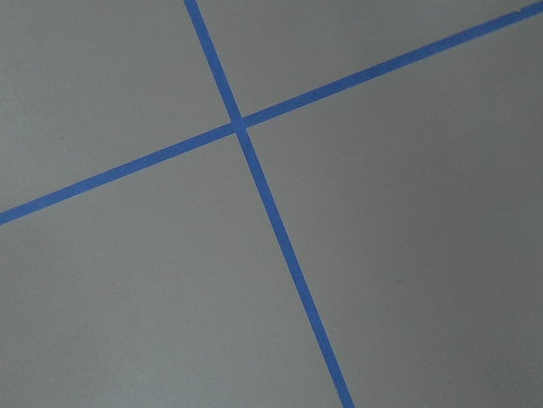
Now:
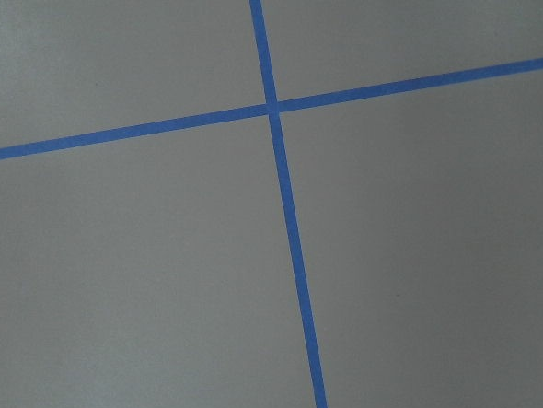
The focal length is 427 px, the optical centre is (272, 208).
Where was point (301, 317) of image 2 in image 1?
[310, 323]
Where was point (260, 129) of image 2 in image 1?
[231, 148]
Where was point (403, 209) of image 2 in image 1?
[387, 197]
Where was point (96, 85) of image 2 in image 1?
[61, 139]
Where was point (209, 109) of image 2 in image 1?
[176, 139]
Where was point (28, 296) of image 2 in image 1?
[40, 359]
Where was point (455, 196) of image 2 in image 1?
[435, 173]
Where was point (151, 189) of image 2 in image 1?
[137, 229]
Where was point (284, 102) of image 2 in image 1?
[249, 117]
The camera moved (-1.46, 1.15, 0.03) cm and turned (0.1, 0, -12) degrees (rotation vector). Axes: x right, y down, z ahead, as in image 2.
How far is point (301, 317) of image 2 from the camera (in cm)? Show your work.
In image 1: (310, 323)
Lens distortion: small
Without the rotation = (310, 323) rotated by (-0.1, 0, 12) degrees = (285, 329)
Parallax in x = 285 - 301 = -16 px
Pixels from centre = 285 - 272 = 13 px
Depth = (focal length * move right - pixels from centre * move ahead) / parallax = (427 * (-1.46) - 13 * 0.03) / (-16) = (-623.42 - 0.39) / (-16) = -623.81 / (-16) = 39.0 cm
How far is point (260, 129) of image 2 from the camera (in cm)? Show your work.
In image 1: (231, 148)
Lens distortion: small
Without the rotation = (231, 148) rotated by (-0.1, 0, 12) degrees = (244, 142)
Parallax in x = 244 - 260 = -16 px
Pixels from centre = 244 - 272 = -28 px
Depth = (focal length * move right - pixels from centre * move ahead) / parallax = (427 * (-1.46) - (-28) * 0.03) / (-16) = (-623.42 - (-0.84)) / (-16) = -622.58 / (-16) = 38.9 cm
